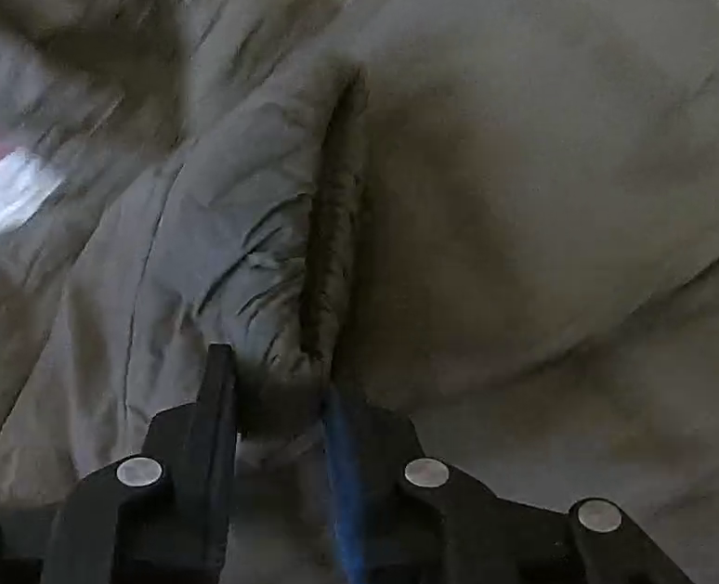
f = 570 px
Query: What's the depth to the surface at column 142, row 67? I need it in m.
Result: 0.38 m.
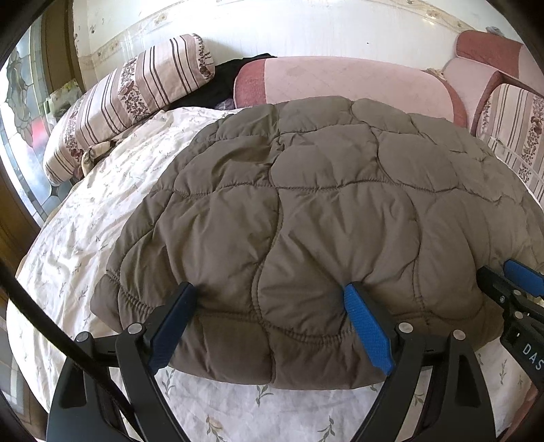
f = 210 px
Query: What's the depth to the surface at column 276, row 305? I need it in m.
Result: 0.10 m.
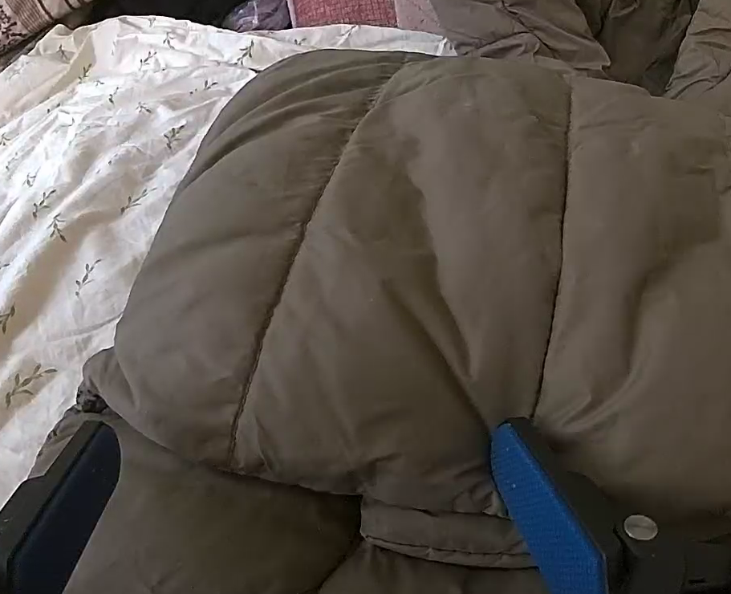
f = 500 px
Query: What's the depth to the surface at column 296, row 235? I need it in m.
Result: 0.13 m.
